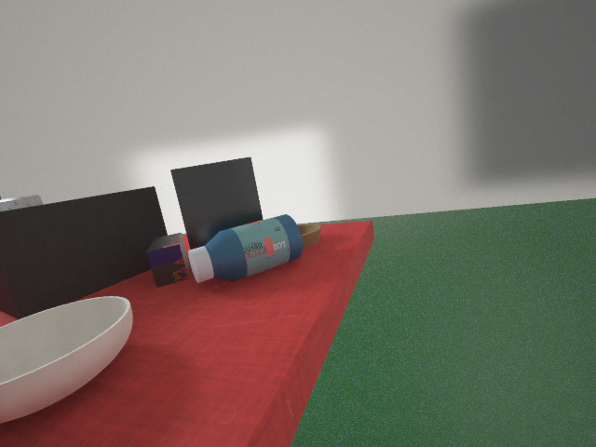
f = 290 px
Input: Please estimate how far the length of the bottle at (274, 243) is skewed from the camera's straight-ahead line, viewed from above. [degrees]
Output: 61°
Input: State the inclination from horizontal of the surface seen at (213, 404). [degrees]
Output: 0°
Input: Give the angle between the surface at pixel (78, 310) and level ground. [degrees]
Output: 83°
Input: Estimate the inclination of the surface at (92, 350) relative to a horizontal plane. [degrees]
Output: 86°
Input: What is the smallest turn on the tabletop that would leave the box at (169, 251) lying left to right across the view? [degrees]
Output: 70°
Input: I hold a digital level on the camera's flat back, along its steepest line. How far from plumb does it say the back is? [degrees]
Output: 11°
